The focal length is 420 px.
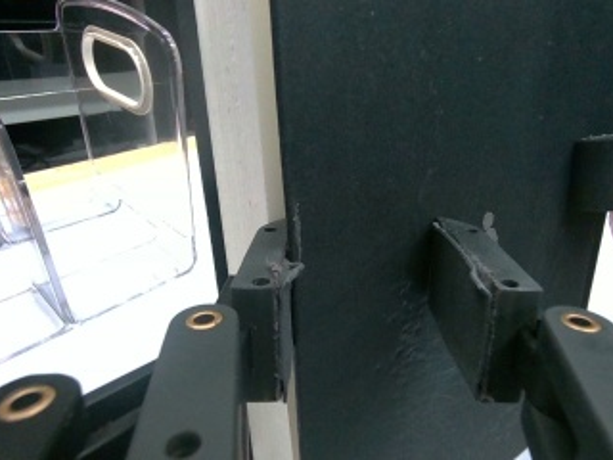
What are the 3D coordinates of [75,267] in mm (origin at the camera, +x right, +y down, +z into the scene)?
(-147, 24, 270)

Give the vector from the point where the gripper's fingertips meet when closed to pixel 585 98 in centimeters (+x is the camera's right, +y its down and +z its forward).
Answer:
(6.9, -4.7, 0.9)

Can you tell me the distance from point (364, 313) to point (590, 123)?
0.326ft

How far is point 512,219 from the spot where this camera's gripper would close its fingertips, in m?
0.046

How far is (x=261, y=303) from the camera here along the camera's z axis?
0.073 meters

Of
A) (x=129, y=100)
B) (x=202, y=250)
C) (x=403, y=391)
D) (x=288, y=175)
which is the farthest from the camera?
(x=202, y=250)

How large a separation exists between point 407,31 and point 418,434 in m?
0.104

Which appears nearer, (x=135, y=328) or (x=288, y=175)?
(x=288, y=175)

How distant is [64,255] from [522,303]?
0.946 ft

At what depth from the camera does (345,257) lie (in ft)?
0.292

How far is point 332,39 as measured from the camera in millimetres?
77

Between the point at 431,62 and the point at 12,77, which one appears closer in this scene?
the point at 431,62

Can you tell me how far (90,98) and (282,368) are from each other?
0.280 metres

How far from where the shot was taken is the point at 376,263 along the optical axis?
3.66 inches

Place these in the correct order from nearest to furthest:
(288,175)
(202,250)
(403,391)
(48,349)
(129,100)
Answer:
(288,175) → (403,391) → (48,349) → (129,100) → (202,250)

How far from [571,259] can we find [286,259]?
0.402 feet

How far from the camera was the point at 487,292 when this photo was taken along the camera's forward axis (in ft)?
0.236

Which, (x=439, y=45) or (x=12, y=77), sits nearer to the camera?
(x=439, y=45)

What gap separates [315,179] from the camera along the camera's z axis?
0.082 metres

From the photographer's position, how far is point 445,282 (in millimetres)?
90

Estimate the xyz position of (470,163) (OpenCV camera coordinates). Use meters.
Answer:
(0.040, -0.016, 0.099)

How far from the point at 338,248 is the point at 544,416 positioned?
4.7cm

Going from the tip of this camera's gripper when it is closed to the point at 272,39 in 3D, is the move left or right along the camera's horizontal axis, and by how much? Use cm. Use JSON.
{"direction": "left", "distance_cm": 2.2}

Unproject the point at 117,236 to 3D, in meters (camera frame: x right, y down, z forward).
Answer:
(-0.134, 0.005, 0.301)

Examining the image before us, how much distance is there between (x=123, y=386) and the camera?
0.213 feet

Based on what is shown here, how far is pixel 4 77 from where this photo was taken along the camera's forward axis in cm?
27.6

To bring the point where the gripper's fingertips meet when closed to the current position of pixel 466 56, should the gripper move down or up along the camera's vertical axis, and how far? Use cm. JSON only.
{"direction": "up", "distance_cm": 4.6}
